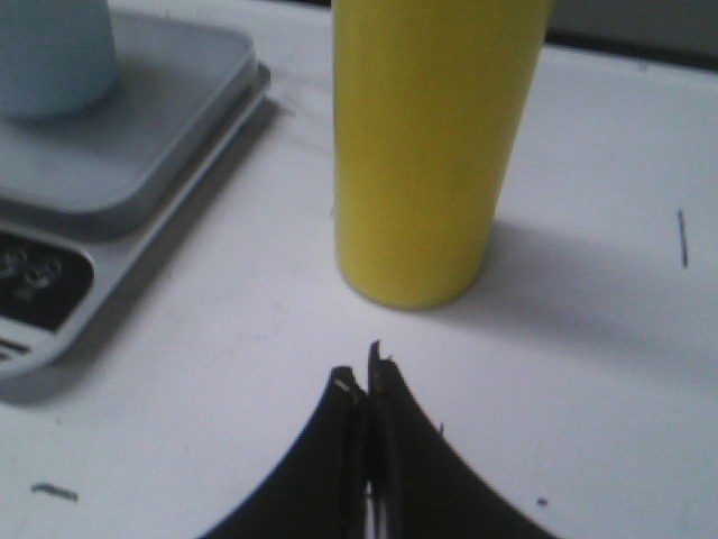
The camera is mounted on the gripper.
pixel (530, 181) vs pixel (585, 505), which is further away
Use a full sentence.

Looking at pixel (530, 181) and pixel (585, 505), the one further back is pixel (530, 181).

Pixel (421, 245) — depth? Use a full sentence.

The photo places pixel (421, 245) at a depth of 7.8 in.

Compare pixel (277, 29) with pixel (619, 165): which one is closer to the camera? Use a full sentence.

Of pixel (277, 29) and pixel (619, 165), the shallower in depth is pixel (619, 165).

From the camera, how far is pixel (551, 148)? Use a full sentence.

Looking through the camera, pixel (551, 148) is about 11.8 in away.

